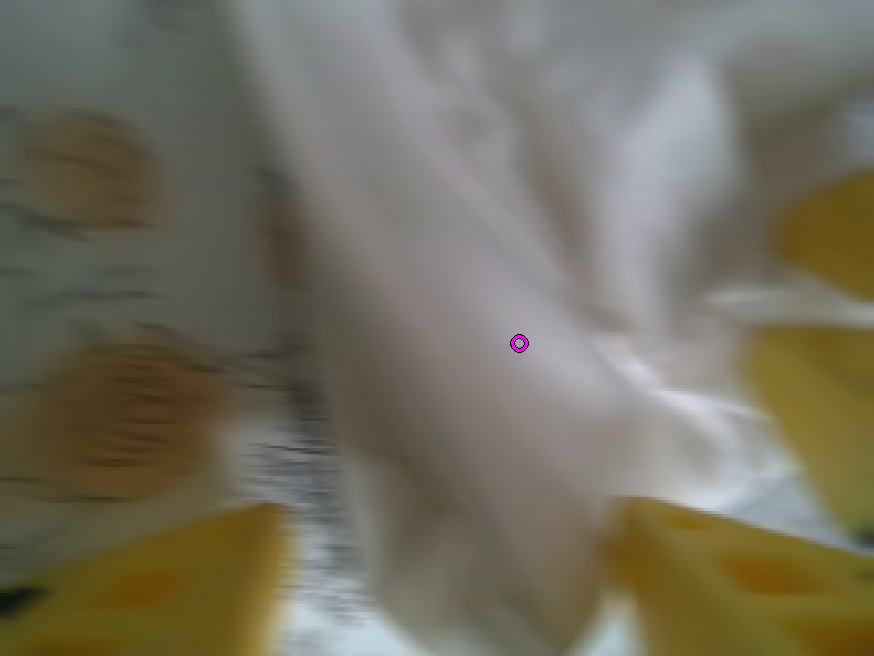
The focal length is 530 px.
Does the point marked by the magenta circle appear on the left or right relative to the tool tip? The point marked by the magenta circle? right.
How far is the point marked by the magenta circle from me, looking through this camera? Looks like 121 millimeters.
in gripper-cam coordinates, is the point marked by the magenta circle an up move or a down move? Up in the wrist-cam view.
